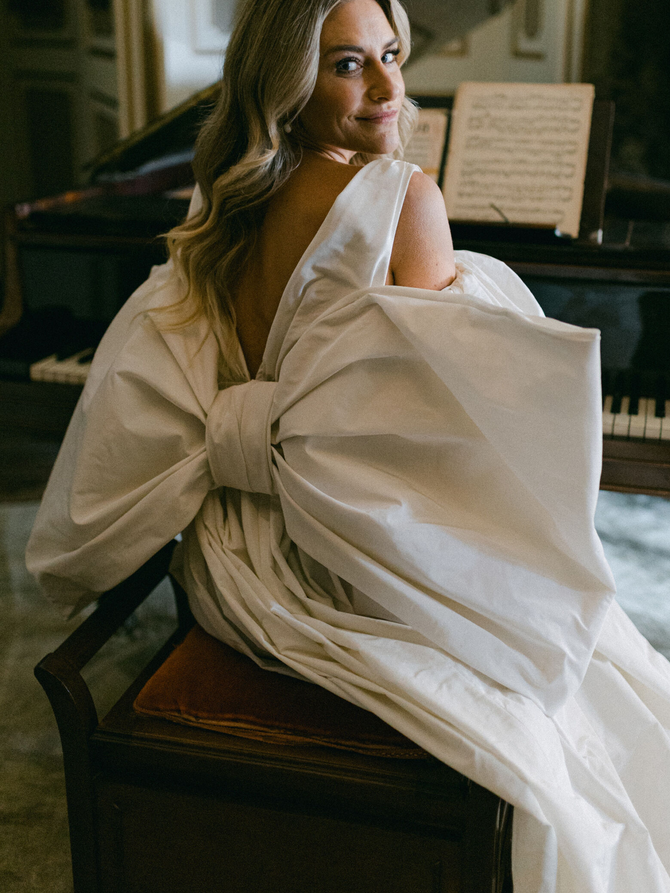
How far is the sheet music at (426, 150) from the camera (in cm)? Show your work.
Endpoints: (446, 109), (434, 180)
Physical span ≈ 16.3 cm
Span in the image = √((446 − 434)² + (180 − 109)²) = 72 px
Focal length ≈ 930 px
Depth = focal length × physical span / span in the image = 930 × 16.3 / 72 = 210.5 cm
